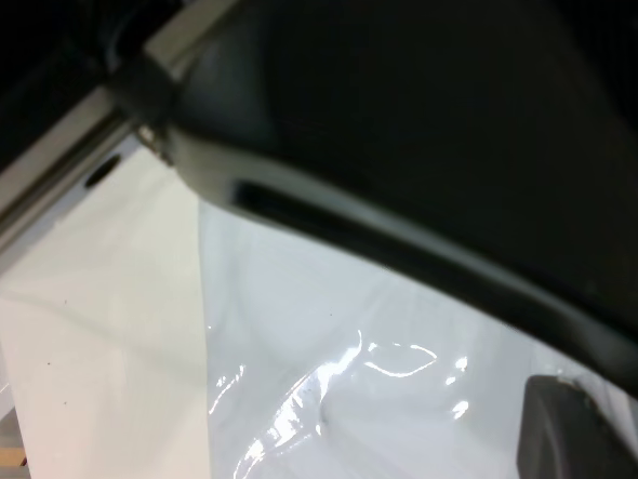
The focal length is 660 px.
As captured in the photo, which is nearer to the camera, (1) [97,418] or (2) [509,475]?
(2) [509,475]

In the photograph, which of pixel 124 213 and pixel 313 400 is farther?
pixel 124 213

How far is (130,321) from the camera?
312mm

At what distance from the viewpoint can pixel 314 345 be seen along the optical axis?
0.253 metres

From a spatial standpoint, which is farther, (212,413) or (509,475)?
(212,413)

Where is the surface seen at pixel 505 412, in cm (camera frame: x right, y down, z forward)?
(5.8, 5.4, 20.6)

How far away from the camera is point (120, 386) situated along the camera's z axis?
1.000 ft

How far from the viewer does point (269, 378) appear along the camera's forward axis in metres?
0.260

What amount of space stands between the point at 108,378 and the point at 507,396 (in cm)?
19.0

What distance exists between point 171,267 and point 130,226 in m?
0.041

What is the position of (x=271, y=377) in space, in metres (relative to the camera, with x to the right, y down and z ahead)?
(-0.019, 0.055, 0.259)

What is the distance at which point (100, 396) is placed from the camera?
1.022 feet

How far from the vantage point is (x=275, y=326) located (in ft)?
0.870

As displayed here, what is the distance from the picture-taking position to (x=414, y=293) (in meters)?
0.234

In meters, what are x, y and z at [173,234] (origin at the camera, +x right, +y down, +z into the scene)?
(-0.069, -0.003, 0.313)

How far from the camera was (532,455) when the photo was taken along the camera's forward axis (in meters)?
0.113

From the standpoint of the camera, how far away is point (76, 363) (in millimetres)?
329

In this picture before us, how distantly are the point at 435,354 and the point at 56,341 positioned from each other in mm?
213

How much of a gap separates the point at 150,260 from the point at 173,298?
28 mm

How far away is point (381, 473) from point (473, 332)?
2.22 inches

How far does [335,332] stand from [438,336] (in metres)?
0.042
